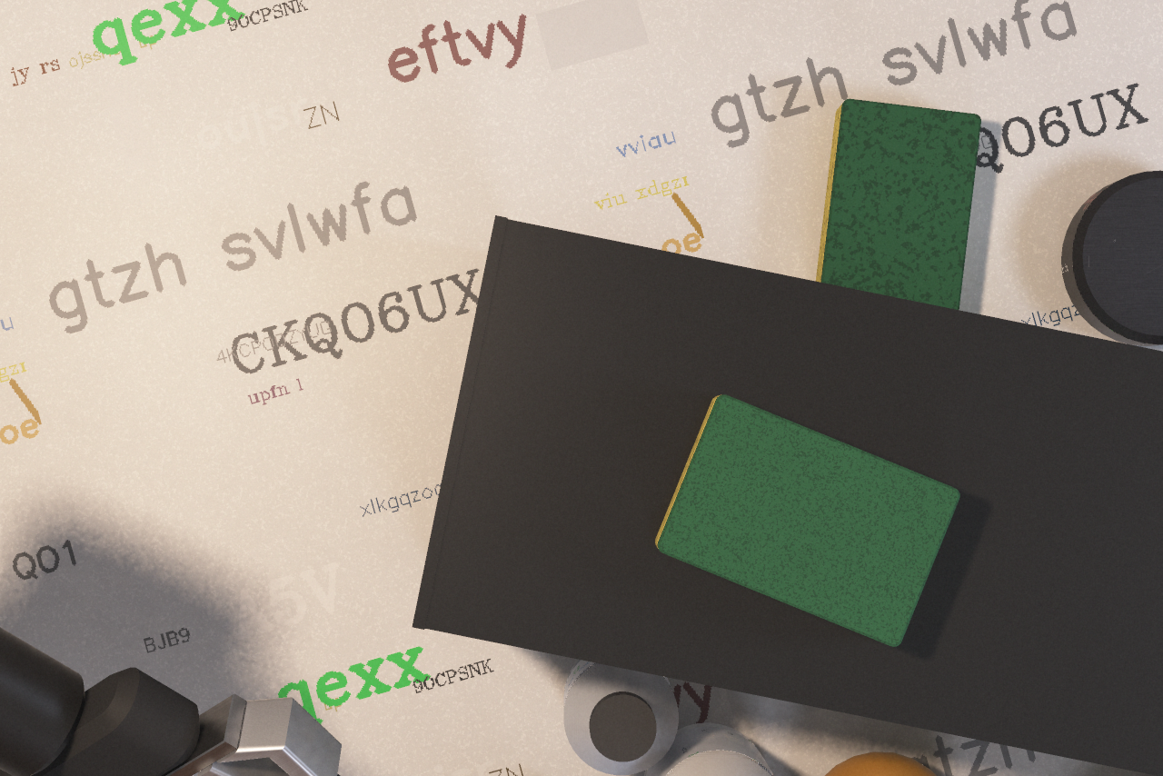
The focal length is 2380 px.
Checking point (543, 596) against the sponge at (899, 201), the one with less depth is point (543, 596).
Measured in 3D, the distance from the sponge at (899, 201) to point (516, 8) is 21.5 cm.
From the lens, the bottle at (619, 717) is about 106.0 cm away.
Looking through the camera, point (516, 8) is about 119.1 cm away.
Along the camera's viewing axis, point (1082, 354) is 96.5 cm out.
